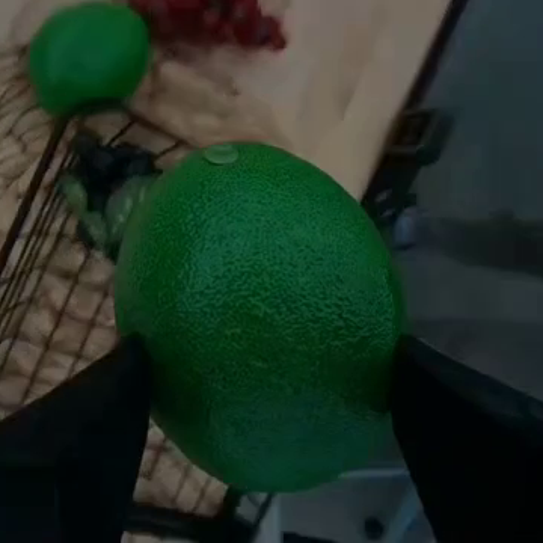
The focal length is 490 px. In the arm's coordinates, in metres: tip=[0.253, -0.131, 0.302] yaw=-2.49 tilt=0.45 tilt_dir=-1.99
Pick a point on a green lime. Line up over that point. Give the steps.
Green lime: at (258, 308)
Spot straight below the gripper: (271, 360)
Gap right in the picture: about -0.011 m
Gap up in the picture: about 0.016 m
Picture right, in the arm's axes = (cos(yaw), sin(yaw)) = (cos(-2.49), sin(-2.49)) = (-0.795, -0.606)
Picture up, in the arm's axes = (-sin(yaw), cos(yaw)) = (0.606, -0.795)
Move = gap right * picture right + gap up * picture up = -0.011 * (-0.795, -0.606) + 0.016 * (0.606, -0.795) = (0.018, -0.006) m
Target = tip + move = (0.253, -0.131) + (0.018, -0.006) = (0.271, -0.137) m
Length of the move = sqrt(0.018^2 + (-0.006)^2) = 0.019 m
Lined up before the move (within 0.02 m)? 0.019 < 0.02, so yes
